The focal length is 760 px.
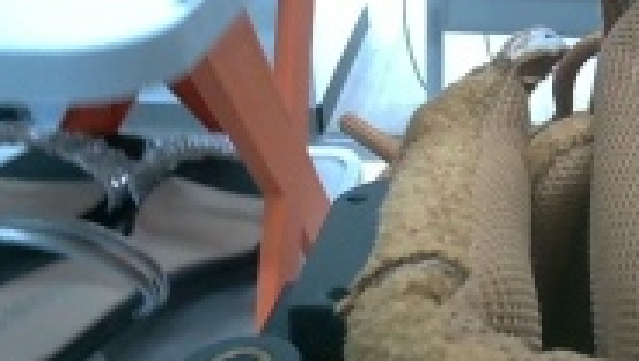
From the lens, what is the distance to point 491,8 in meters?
1.682

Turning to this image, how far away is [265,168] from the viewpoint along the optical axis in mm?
254

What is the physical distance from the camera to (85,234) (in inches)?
10.44

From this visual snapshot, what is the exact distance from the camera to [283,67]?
27.8 cm

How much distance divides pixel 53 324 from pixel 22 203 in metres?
0.158

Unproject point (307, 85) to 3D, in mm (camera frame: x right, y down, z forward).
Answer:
(-3, -37, 297)

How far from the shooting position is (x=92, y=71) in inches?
6.69

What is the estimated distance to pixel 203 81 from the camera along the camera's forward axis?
0.686 ft

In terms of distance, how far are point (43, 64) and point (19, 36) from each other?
12 mm

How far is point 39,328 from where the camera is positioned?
269 millimetres

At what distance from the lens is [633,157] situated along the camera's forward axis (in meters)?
0.080

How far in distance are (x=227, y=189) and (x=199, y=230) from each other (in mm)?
46

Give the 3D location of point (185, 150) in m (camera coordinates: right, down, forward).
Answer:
(-0.064, -0.015, 0.402)

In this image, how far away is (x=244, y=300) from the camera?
35.0cm

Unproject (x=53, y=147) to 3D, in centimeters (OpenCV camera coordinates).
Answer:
(-13.2, -1.7, 42.3)
